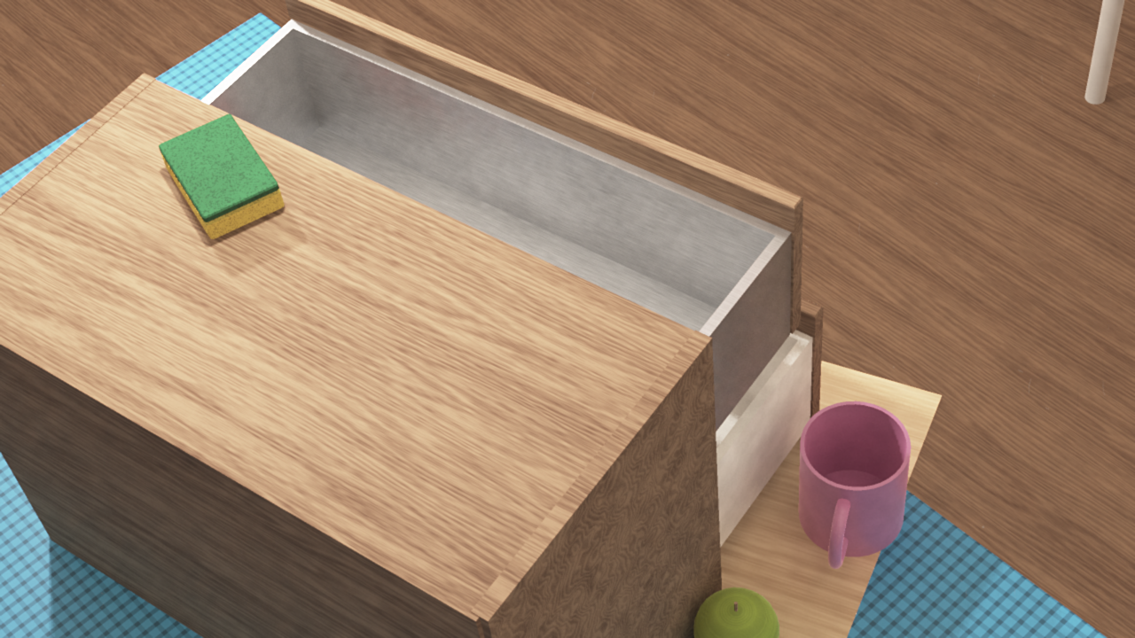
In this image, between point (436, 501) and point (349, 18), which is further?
point (349, 18)

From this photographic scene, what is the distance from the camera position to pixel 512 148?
1.342 metres

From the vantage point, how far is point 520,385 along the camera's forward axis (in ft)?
3.630

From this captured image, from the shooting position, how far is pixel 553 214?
1372mm

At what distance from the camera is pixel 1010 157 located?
2468mm

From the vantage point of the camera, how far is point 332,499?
1064 mm

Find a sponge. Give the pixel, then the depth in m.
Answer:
(221,175), 1.216 m

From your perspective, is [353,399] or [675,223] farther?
[675,223]

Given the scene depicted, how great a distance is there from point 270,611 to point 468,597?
10.44 inches

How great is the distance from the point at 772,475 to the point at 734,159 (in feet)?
3.748

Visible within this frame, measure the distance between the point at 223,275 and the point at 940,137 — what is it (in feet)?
5.042

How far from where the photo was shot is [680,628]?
4.282 feet

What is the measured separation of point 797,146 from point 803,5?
0.306 m

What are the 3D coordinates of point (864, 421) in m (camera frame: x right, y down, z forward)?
(0.231, 0.079, 1.368)

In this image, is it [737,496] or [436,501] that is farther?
[737,496]

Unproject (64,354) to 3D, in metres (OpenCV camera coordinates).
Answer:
(-0.330, 0.023, 1.156)

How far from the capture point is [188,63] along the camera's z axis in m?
1.819

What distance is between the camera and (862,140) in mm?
2514
